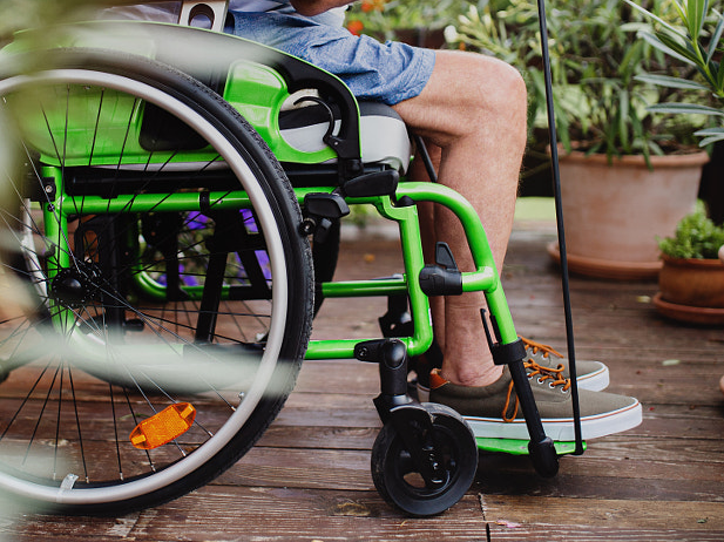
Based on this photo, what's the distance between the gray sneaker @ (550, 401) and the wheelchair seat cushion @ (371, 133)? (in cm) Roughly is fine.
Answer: About 50 cm, straight-line.
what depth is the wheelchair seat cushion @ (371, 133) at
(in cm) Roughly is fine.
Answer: Looks like 141 cm.
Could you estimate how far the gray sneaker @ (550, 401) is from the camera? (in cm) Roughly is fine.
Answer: Approximately 155 cm.
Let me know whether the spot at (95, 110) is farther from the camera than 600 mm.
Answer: Yes
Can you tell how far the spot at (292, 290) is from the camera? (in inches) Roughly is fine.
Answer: Roughly 51 in from the viewpoint.
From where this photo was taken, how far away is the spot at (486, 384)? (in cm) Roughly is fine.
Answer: Around 155 cm.
